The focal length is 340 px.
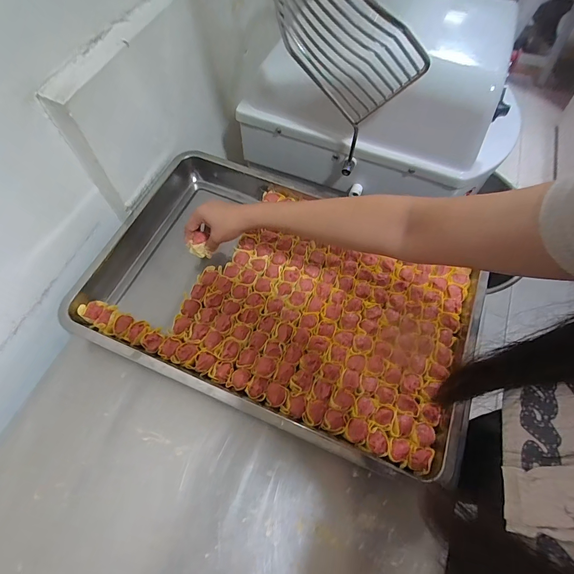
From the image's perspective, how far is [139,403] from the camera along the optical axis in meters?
0.50

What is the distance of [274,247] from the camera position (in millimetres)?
581

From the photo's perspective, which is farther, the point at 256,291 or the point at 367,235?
the point at 256,291

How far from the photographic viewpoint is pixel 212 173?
0.67m

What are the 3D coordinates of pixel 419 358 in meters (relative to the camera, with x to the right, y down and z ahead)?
(0.193, 0.105, 0.496)

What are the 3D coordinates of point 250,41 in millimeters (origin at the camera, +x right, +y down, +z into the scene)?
(-77, -529, 731)

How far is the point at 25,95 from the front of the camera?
1.312 ft

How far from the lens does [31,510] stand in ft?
1.44

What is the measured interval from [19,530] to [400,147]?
0.78 metres

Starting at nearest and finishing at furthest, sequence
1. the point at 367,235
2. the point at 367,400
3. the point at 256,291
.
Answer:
the point at 367,235 < the point at 367,400 < the point at 256,291

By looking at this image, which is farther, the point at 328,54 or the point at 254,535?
the point at 328,54

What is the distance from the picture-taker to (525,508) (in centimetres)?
22.3

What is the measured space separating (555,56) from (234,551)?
222.6 centimetres

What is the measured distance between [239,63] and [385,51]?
419 mm

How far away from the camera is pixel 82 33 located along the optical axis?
441mm

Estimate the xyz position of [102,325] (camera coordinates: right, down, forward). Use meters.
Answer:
(-0.279, 0.058, 0.514)

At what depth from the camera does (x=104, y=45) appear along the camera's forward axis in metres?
0.46

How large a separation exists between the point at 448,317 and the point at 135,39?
61.6 cm

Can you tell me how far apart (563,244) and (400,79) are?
366mm

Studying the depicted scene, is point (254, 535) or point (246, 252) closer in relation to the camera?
point (254, 535)

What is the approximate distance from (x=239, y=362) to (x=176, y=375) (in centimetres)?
8.9

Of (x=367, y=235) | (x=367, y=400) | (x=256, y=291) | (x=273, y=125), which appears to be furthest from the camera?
(x=273, y=125)

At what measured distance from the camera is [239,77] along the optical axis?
76.7cm
